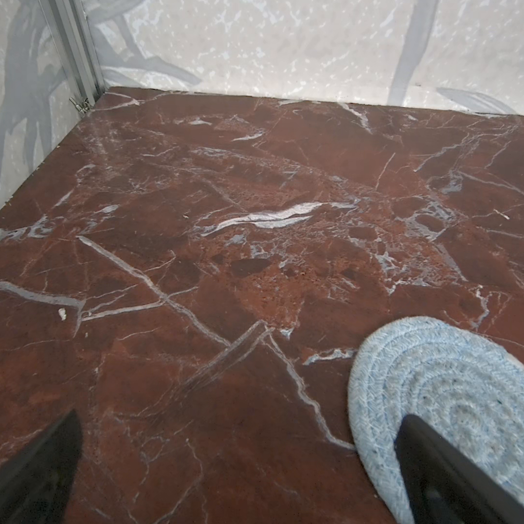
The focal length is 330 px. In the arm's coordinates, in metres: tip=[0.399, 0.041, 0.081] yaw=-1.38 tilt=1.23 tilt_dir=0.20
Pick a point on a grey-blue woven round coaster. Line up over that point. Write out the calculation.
Grey-blue woven round coaster: pixel (429, 370)
Going straight down, the gripper lands at: (239, 490)
Gap right in the picture ≈ 0.101 m
Gap up in the picture ≈ 0.046 m
Picture right, in the arm's axes = (cos(yaw), sin(yaw)) = (cos(-1.38), sin(-1.38)) = (0.190, -0.982)
Picture up, in the arm's axes = (-sin(yaw), cos(yaw)) = (0.982, 0.190)
Move = gap right · picture right + gap up · picture up = 0.101 · (0.190, -0.982) + 0.046 · (0.982, 0.190) = (0.064, -0.090) m
Target = tip + move = (0.399, 0.041) + (0.064, -0.090) = (0.463, -0.049) m
Length of the move = √(0.064² + (-0.090)²) = 0.110 m
Lined up already (within 0.02 m)? 0.110 ≥ 0.02, so no
